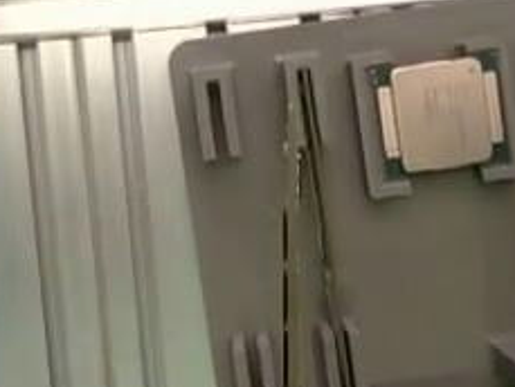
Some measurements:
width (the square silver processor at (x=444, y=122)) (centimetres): 5
